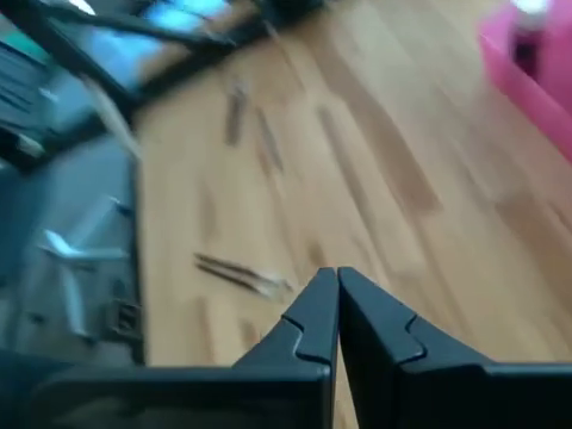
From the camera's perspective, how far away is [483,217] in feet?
1.265

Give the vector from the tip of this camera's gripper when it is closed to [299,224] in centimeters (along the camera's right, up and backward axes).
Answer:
(0.2, 0.6, -37.2)

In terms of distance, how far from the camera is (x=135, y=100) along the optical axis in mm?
733

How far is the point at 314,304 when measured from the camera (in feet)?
0.258

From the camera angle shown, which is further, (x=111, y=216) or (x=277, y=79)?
(x=111, y=216)

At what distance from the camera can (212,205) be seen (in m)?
0.559

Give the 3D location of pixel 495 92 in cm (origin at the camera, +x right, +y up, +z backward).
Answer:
(24.9, 14.5, -44.3)

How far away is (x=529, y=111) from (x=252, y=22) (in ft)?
1.653

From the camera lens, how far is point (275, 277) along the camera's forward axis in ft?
1.513

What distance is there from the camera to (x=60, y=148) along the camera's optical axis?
2.622 feet

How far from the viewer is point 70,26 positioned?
619 mm

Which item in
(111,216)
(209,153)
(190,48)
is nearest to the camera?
(209,153)

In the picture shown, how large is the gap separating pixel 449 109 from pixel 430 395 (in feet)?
1.561

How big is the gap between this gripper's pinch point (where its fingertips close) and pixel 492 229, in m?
0.329

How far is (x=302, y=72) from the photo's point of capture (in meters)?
0.603

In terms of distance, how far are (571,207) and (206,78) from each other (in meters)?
0.597

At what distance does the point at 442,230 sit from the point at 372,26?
0.358m

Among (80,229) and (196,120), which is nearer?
(196,120)

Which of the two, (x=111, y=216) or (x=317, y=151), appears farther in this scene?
(x=111, y=216)

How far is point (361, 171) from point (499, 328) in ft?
0.760

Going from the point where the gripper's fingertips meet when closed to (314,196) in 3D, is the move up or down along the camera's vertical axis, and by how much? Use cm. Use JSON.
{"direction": "up", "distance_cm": 4.2}

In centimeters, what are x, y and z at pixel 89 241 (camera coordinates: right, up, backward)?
(-87.1, -11.9, -175.6)

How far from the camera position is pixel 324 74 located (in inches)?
22.82

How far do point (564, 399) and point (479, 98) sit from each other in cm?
48.8

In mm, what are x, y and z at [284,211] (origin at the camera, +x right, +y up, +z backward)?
(-2, 4, -499)

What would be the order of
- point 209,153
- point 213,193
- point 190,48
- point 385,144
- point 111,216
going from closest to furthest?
point 385,144
point 213,193
point 209,153
point 190,48
point 111,216

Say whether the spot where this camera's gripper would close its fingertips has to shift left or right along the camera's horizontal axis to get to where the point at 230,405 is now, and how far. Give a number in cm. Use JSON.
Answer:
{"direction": "left", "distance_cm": 2.1}
